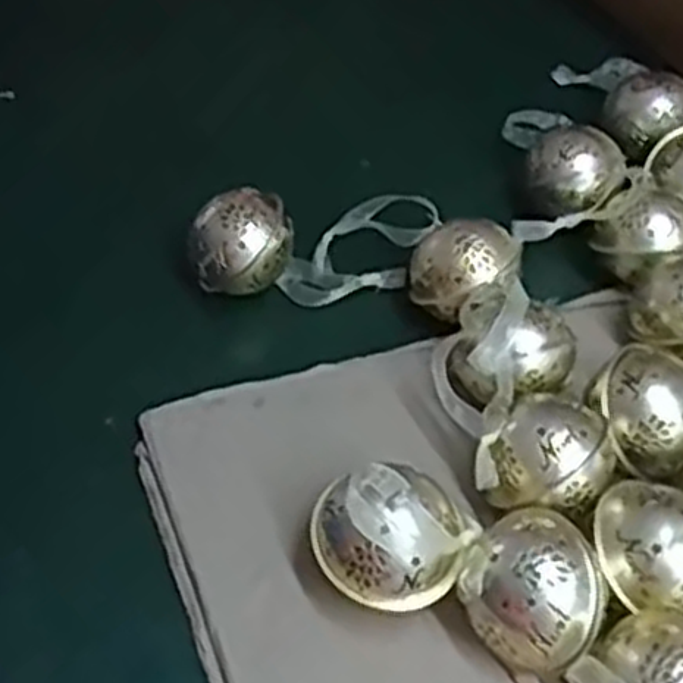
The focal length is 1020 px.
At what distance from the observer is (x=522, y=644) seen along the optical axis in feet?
1.33

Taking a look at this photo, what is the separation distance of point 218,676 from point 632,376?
0.725 ft

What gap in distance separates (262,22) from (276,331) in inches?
19.83

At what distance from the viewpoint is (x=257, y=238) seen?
513 mm

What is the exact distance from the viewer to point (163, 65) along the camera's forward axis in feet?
3.03

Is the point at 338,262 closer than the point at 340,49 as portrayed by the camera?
Yes

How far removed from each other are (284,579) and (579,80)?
42.4 cm

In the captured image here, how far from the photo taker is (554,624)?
39.9 centimetres

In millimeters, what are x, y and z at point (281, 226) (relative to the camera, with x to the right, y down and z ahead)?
(-31, -58, 517)

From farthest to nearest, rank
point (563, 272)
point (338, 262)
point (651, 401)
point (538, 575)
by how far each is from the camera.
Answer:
point (563, 272) > point (338, 262) > point (651, 401) > point (538, 575)

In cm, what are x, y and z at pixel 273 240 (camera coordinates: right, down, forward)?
(-3.4, -5.1, 51.8)

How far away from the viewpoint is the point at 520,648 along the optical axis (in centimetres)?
40.7

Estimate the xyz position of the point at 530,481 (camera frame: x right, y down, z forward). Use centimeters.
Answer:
(7.8, 5.7, 44.5)

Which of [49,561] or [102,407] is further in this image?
[102,407]

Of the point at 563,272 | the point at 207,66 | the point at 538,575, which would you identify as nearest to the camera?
the point at 538,575

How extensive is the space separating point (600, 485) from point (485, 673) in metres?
0.09

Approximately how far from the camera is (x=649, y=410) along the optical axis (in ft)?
1.53

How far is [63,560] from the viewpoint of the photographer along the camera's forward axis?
42.7 cm

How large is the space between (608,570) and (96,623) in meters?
0.21

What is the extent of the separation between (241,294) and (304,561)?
15.1 centimetres

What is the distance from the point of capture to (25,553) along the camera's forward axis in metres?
0.42

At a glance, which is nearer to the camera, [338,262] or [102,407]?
[102,407]

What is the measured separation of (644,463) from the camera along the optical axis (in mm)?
482
